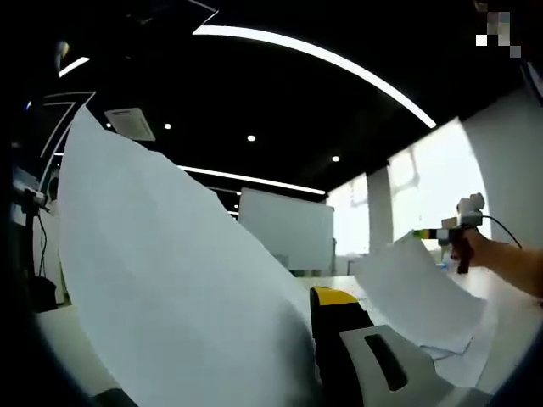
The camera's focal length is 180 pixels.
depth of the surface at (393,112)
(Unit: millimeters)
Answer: 2120
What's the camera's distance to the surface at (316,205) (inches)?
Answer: 64
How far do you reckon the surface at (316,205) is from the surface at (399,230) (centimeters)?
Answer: 191
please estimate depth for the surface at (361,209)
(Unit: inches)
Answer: 142
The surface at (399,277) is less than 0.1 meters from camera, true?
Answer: Nope
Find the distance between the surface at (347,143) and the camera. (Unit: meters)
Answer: 3.09
